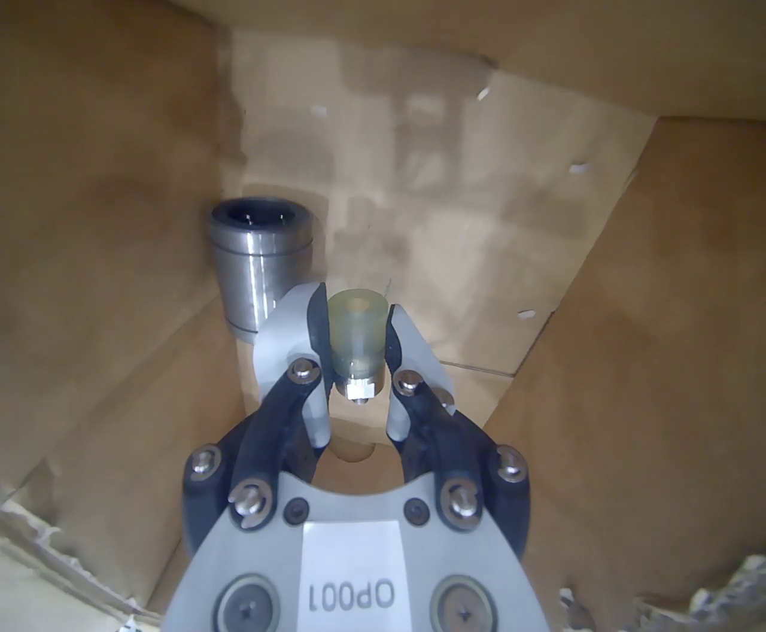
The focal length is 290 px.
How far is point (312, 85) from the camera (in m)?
0.136
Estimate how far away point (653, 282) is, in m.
0.118
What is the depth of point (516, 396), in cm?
21.1
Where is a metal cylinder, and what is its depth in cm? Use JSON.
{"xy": [261, 237], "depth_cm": 12.7}
